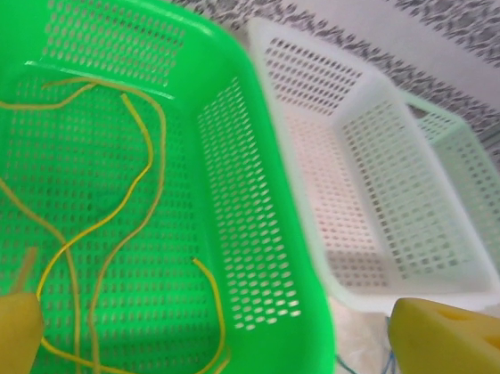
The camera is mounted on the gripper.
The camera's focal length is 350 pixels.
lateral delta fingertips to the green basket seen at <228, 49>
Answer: Right by 0.013 m.
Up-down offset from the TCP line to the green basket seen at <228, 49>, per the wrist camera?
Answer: Up by 0.038 m.
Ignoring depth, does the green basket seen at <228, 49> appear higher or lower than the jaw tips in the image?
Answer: Higher.
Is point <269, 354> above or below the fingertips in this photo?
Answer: Below.
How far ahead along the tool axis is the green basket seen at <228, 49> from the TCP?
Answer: 0.336 m.
